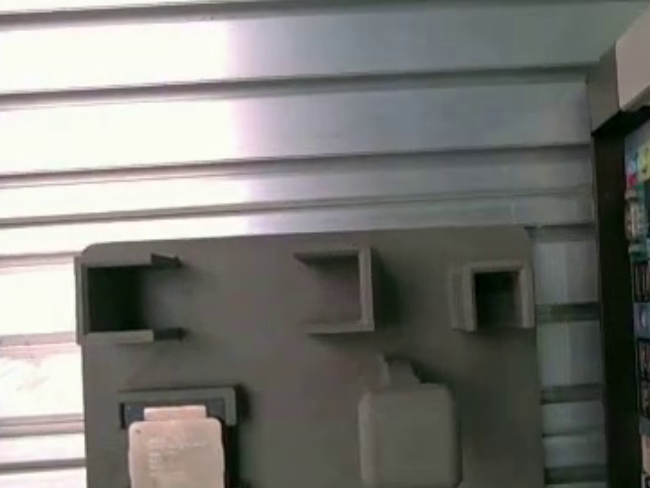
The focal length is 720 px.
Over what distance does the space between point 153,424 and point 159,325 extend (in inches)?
1.87

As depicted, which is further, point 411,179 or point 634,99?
point 411,179

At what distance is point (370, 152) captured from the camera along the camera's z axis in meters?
0.352

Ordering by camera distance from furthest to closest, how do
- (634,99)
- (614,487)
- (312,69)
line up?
(312,69) > (614,487) > (634,99)

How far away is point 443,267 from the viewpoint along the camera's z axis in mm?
340

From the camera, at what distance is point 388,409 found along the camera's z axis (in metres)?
0.201

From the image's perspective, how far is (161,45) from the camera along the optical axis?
1.198ft

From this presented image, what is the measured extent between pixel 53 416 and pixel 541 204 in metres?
0.260

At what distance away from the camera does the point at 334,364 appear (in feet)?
1.115

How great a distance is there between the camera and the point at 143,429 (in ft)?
1.079

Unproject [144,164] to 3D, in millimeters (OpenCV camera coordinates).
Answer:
(-87, -38, 361)

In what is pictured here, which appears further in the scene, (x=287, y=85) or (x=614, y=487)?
(x=287, y=85)

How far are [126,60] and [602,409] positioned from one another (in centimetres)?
29.0

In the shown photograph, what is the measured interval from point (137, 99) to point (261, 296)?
0.377ft

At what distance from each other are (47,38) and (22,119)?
42 millimetres

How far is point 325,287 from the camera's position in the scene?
343 mm

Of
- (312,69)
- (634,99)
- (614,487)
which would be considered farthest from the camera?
(312,69)

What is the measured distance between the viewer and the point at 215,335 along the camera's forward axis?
346mm

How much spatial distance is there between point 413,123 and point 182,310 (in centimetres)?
14.4

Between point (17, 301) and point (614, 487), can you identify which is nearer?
point (614, 487)

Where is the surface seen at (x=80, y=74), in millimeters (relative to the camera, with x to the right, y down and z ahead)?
(-119, -83, 367)

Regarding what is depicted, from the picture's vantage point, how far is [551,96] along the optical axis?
34.8 cm

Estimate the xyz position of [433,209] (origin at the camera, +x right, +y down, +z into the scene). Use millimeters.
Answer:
(53, -17, 349)
